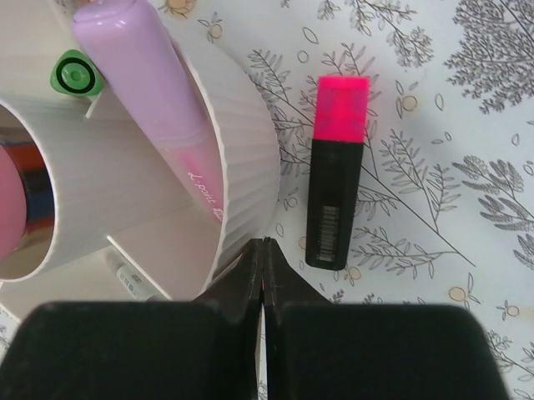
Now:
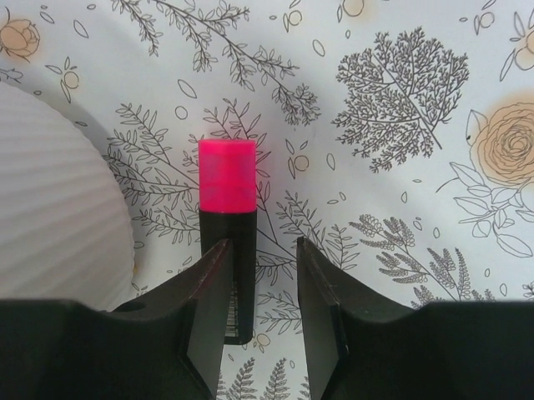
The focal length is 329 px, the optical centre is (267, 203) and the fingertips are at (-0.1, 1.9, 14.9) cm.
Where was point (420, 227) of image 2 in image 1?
[530, 172]
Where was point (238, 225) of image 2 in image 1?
[347, 154]
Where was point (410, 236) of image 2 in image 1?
[518, 180]
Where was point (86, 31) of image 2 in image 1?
out of view
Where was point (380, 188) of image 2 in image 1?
[488, 129]
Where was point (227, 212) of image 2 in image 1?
[338, 141]
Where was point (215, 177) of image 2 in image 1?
[330, 109]
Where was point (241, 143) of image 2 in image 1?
[357, 77]
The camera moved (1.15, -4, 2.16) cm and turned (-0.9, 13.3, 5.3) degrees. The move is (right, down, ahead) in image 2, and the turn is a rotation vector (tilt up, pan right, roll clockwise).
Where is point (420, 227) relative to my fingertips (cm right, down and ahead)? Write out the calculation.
In image 1: (530, 172)
Lens distortion: small
With the camera's turn undone = (530, 172) rotated by (0.9, -13.3, -5.3) degrees = (420, 154)
Parallax in y = 154 − 227 = -73 px
Pixels from centre = 154 − 203 = -49 px
Depth = (focal length × move down − pixels from centre × move ahead) ÷ parallax = (329 × (-4) − (-49) × 2.16) ÷ (-73) = (-1316 − (-105.84)) ÷ (-73) = -1210.16 ÷ (-73) = 16.6 cm
Right of the camera = (x − centre x) × depth ÷ focal length = (420 − 267) × 16.6 ÷ 329 = 7.7 cm
Down from the camera = (y − centre y) × depth ÷ focal length = (227 − 203) × 16.6 ÷ 329 = 1.2 cm
Offset = (right, down, depth) − fingertips = (7.7, 1.2, 16.6) − (-0.1, 1.9, 14.9) = (7.8, -0.7, 1.7) cm
Between the fingers? no
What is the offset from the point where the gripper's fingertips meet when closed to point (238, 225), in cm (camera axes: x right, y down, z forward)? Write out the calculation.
In image 1: (347, 154)
Lens distortion: small
With the camera's turn undone = (347, 154) rotated by (0.9, -13.3, -5.3) degrees = (264, 147)
Parallax in y = 147 − 225 = -78 px
Pixels from centre = 147 − 203 = -56 px
Depth = (focal length × move down − pixels from centre × move ahead) ÷ parallax = (329 × (-4) − (-56) × 2.16) ÷ (-78) = (-1316 − (-120.96)) ÷ (-78) = -1195.04 ÷ (-78) = 15.3 cm
Right of the camera = (x − centre x) × depth ÷ focal length = (238 − 267) × 15.3 ÷ 329 = -1.3 cm
Down from the camera = (y − centre y) × depth ÷ focal length = (225 − 203) × 15.3 ÷ 329 = 1.0 cm
Offset = (right, down, depth) − fingertips = (-1.3, 1.0, 15.3) − (-0.1, 1.9, 14.9) = (-1.2, -0.9, 0.4) cm
Between the fingers? maybe
